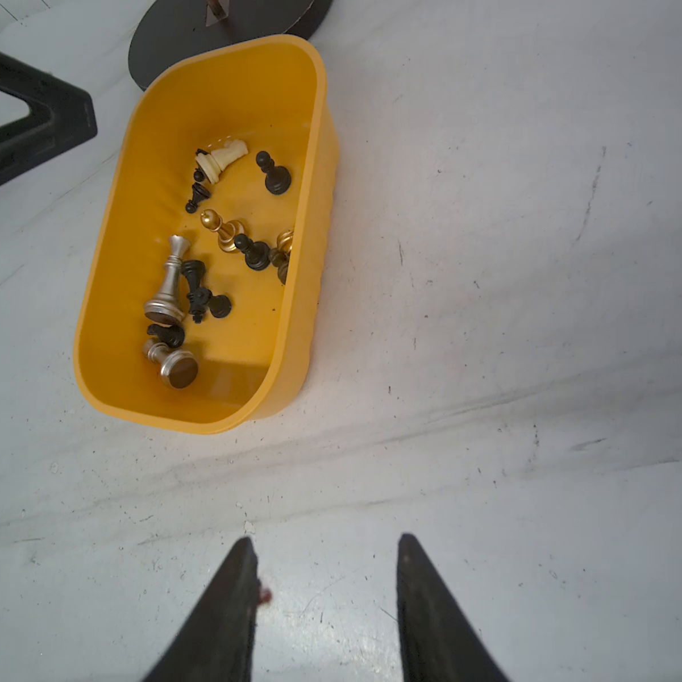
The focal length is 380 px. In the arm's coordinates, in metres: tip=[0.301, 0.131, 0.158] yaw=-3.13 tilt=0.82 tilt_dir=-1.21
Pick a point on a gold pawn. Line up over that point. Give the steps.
Gold pawn: at (214, 223)
Spot straight below the gripper: (408, 507)
Error right in the image: about -0.133 m
Error up in the image: about 0.186 m
Image right, in the arm's axes = (cos(yaw), sin(yaw)) = (cos(-3.13), sin(-3.13)) = (-1.000, -0.012)
Image up, in the arm's axes = (-sin(yaw), cos(yaw)) = (0.012, -1.000)
Move = error right * image right + error up * image up = -0.133 * (-1.000, -0.012) + 0.186 * (0.012, -1.000) = (0.135, -0.184) m
New position = tip + move = (0.301, 0.131) + (0.135, -0.184) = (0.436, -0.053) m
Length of the move = sqrt(0.135^2 + (-0.184)^2) = 0.228 m
Lined up to begin with (within 0.02 m)? 0.228 >= 0.02, so no
